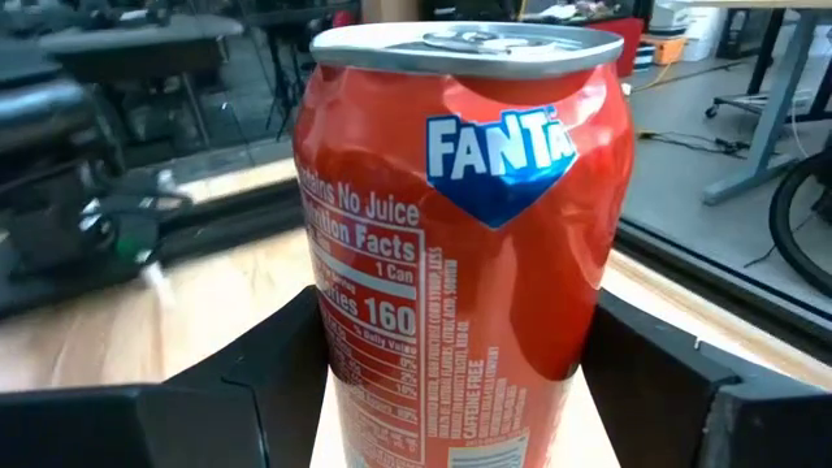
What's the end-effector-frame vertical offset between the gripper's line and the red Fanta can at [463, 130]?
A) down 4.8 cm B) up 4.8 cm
B)
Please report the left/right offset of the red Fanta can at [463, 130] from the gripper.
left 0.5 cm
